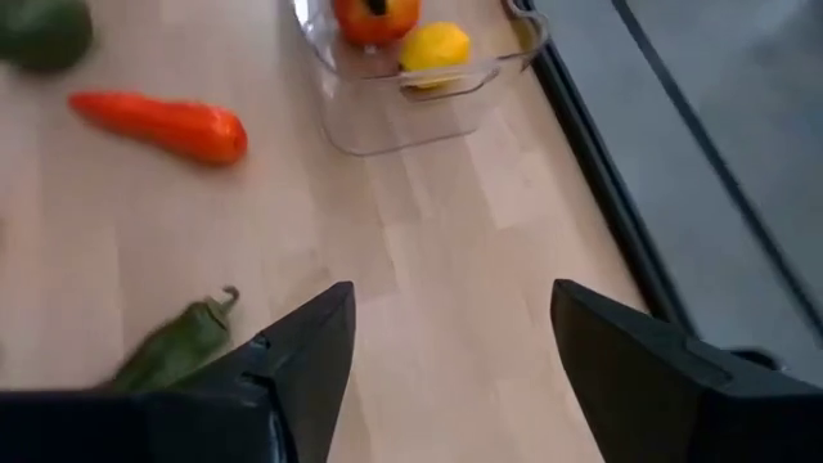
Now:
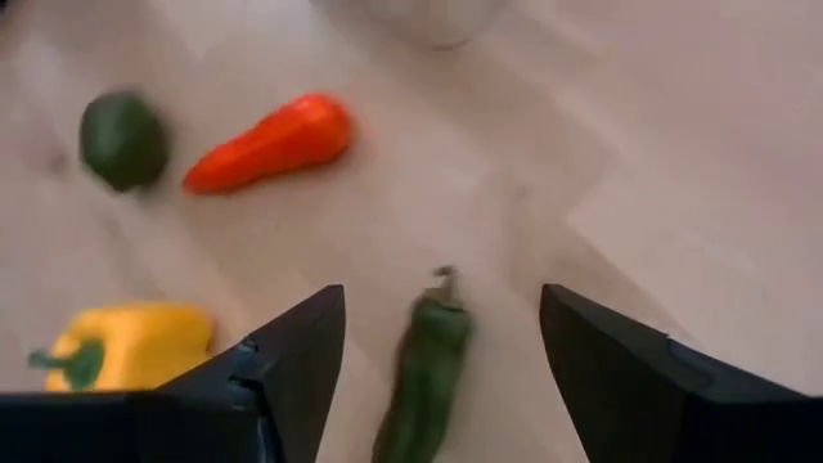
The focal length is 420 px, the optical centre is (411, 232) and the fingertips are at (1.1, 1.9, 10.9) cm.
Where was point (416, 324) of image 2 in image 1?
[180, 320]
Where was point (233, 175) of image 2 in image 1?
[124, 123]
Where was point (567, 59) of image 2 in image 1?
[407, 210]
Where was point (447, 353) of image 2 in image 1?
[190, 352]
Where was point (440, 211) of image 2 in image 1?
[259, 250]
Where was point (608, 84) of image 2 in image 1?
[419, 241]
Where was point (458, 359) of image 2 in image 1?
[194, 361]
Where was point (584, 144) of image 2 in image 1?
[382, 267]
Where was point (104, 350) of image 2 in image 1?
out of view
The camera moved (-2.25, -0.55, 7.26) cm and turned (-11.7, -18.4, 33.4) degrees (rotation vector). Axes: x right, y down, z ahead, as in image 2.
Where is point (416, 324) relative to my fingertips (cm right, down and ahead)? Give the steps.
Match in image 1: (180, 320)
Lens distortion: small
Corrected for the turn = (180, 320) rotated by (11.7, 18.4, -33.4) degrees = (383, 295)
Parallax in x = 383 - 416 = -33 px
Pixels from centre = 383 - 411 = -28 px
Depth = (focal length * move right - pixels from centre * move ahead) / parallax = (420 * (-2.25) - (-28) * 7.26) / (-33) = (-945 - (-203.28)) / (-33) = -741.72 / (-33) = 22.5 cm
Right of the camera = (x - centre x) * depth / focal length = (416 - 411) * 22.5 / 420 = 0.3 cm
Down from the camera = (y - centre y) * depth / focal length = (324 - 232) * 22.5 / 420 = 4.9 cm
From the fingertips = (right, down, depth) - fingertips = (0.3, 4.9, 22.5) - (1.1, 1.9, 10.9) = (-0.8, 3.0, 11.6) cm
Between the fingers? no
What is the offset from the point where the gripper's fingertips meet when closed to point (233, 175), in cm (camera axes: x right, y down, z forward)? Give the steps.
Match in image 1: (124, 123)
Lens distortion: small, but the shift is too small to rely on once the turn is undone
Depth by eye: about 28.7 cm
Right of the camera = (x - centre x) * depth / focal length = (233 - 411) * 28.7 / 420 = -12.2 cm
Down from the camera = (y - centre y) * depth / focal length = (175 - 232) * 28.7 / 420 = -3.9 cm
From the fingertips = (right, down, depth) - fingertips = (-12.2, -3.9, 28.7) - (1.1, 1.9, 10.9) = (-13.3, -5.8, 17.8) cm
Between the fingers? no
